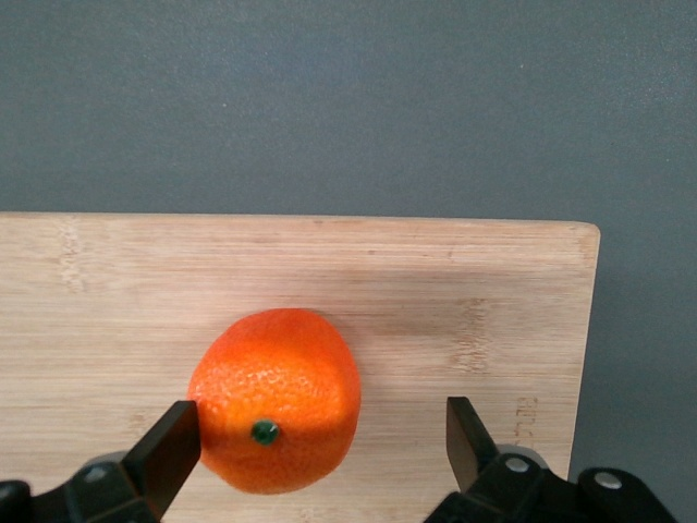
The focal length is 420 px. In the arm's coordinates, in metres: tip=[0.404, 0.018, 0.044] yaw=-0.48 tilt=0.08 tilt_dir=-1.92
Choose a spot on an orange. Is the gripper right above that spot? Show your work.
Orange: at (274, 399)
Where the gripper would land: (325, 425)
Offset right in the image ~ -0.015 m
Offset up in the image ~ 0.020 m
Image right, in the arm's axes = (cos(yaw), sin(yaw)) = (cos(-0.48), sin(-0.48)) = (0.887, -0.462)
Image up, in the arm's axes = (-sin(yaw), cos(yaw)) = (0.462, 0.887)
Move = offset right * image right + offset up * image up = -0.015 * (0.887, -0.462) + 0.020 * (0.462, 0.887) = (-0.004, 0.025) m
Target = tip + move = (0.404, 0.018) + (-0.004, 0.025) = (0.400, 0.043) m
Distance to move = sqrt((-0.004)**2 + 0.025**2) = 0.025 m
Lined up (within 0.02 m)? 0.025 >= 0.02, so no
